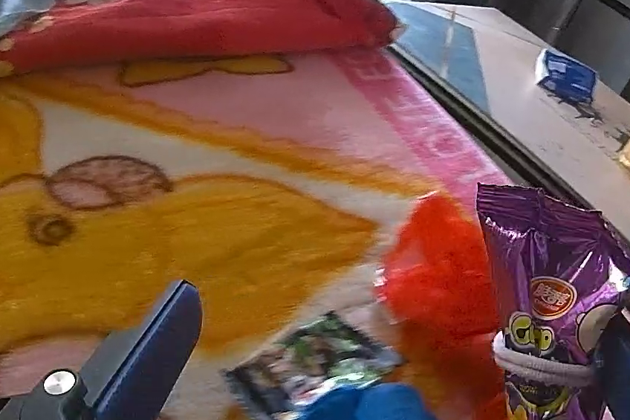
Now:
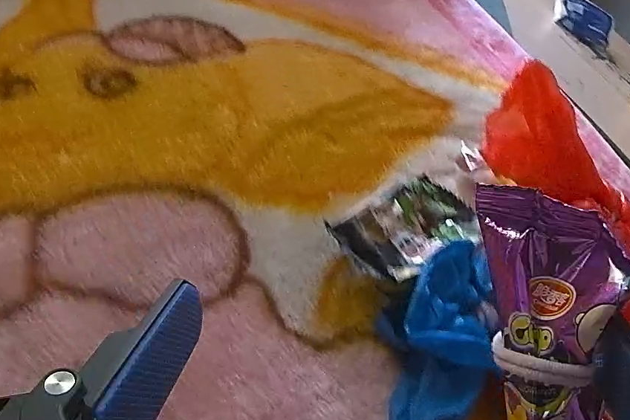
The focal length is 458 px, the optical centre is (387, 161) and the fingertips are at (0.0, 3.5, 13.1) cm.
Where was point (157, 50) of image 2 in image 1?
[93, 194]
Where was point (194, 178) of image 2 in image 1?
[116, 324]
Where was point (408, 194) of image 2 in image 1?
[305, 338]
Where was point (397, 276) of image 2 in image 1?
out of view
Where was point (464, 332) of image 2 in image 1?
out of view
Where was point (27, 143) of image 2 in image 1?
out of view
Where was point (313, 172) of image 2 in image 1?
[224, 314]
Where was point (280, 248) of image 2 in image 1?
[188, 389]
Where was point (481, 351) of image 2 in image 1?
out of view
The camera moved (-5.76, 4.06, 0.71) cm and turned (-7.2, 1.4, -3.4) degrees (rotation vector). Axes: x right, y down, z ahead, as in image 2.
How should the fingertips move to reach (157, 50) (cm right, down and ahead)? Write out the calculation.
In image 1: (93, 194)
Lens distortion: too large to triangulate
Depth ~ 22.2 cm
Right of the camera ~ -12.5 cm
Down from the camera ~ -6.1 cm
From the fingertips = (right, down, depth) - fingertips = (-12.5, -6.1, 22.2) - (0.0, 3.5, 13.1) = (-12.5, -9.6, 9.1) cm
Would the fingertips close on that exact spot? no
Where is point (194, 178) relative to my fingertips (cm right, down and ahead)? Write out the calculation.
In image 1: (116, 324)
Lens distortion: too large to triangulate
Depth ~ 18.1 cm
Right of the camera ~ -8.1 cm
Down from the camera ~ 0.7 cm
From the fingertips = (right, down, depth) - fingertips = (-8.1, 0.7, 18.1) - (0.0, 3.5, 13.1) = (-8.1, -2.8, 5.0) cm
Would the fingertips close on that exact spot? no
